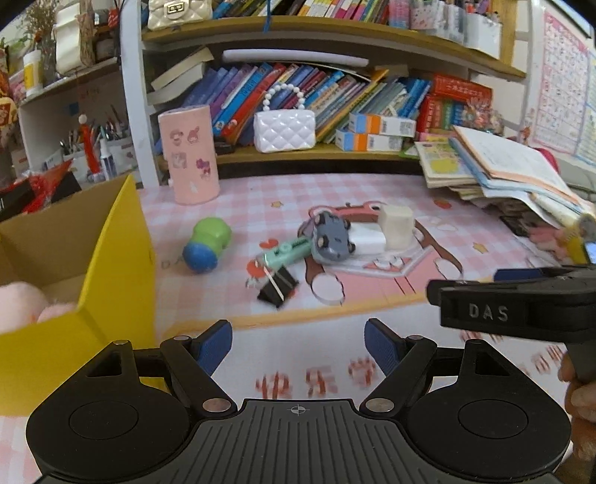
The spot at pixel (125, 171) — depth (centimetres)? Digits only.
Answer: 59.1
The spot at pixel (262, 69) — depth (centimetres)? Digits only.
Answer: 48.5
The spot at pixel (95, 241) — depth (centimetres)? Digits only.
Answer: 28.0
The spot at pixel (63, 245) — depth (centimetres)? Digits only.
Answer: 26.0
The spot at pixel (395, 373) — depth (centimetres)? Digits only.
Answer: 7.4
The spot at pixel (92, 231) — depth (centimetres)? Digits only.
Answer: 27.1
